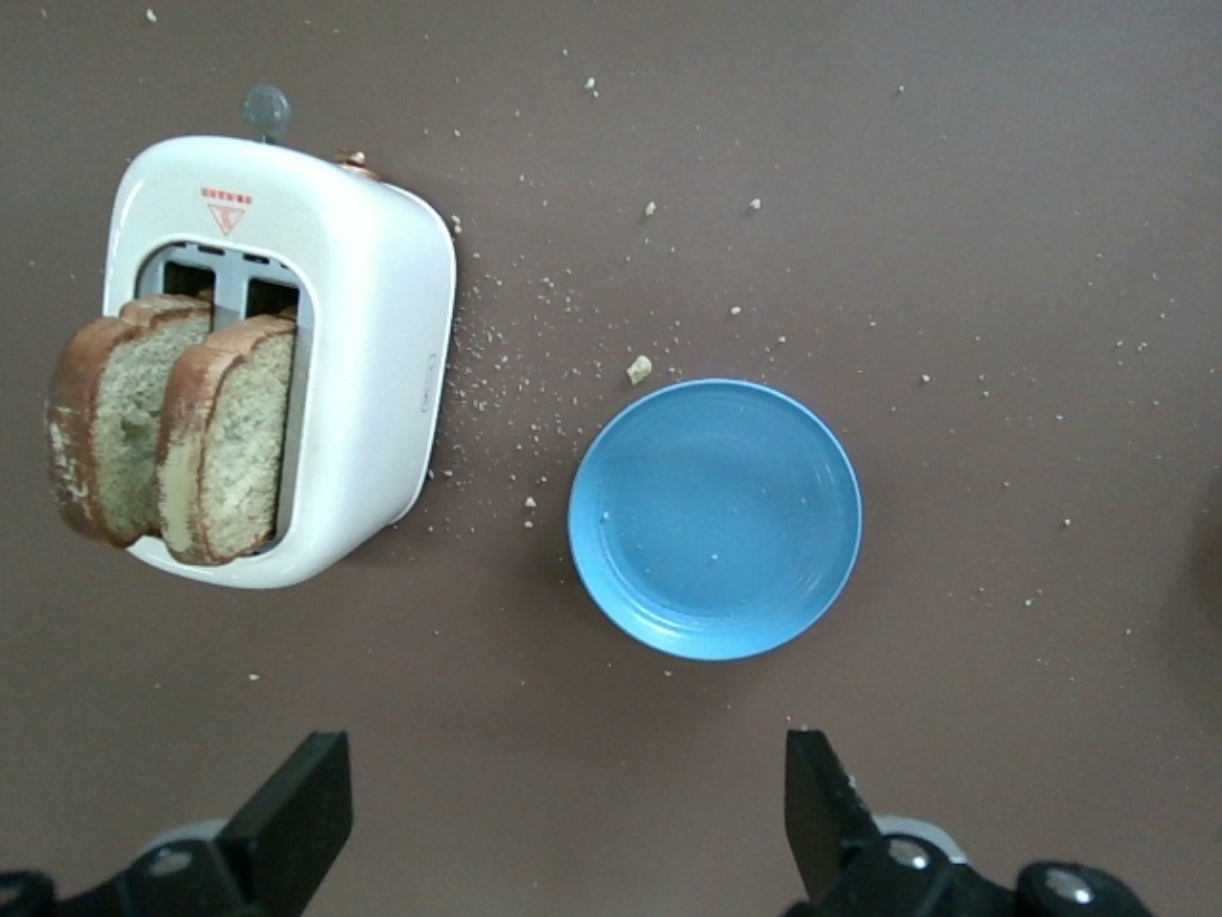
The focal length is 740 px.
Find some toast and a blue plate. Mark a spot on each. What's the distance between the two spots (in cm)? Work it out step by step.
Toast: pixel (107, 383), depth: about 29.7 cm
Blue plate: pixel (715, 505), depth: about 51.7 cm
Difference in the image plane: about 28.1 cm
Depth difference = 51.7 - 29.7 = 22.0 cm
Straight-line distance = sqrt(difference in the image plane^2 + depth difference^2) = sqrt(28.1^2 + 22.0^2) = 35.7 cm
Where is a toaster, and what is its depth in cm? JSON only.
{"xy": [273, 228], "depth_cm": 33.9}
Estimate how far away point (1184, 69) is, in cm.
45.1
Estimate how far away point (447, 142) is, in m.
0.48
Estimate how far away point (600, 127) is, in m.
0.47
